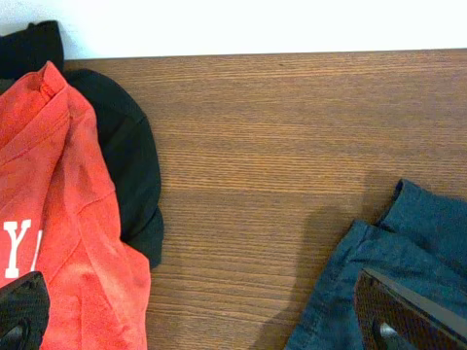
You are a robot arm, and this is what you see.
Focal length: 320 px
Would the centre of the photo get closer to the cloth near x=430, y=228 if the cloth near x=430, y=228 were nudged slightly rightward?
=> No
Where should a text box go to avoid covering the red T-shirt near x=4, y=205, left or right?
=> Right
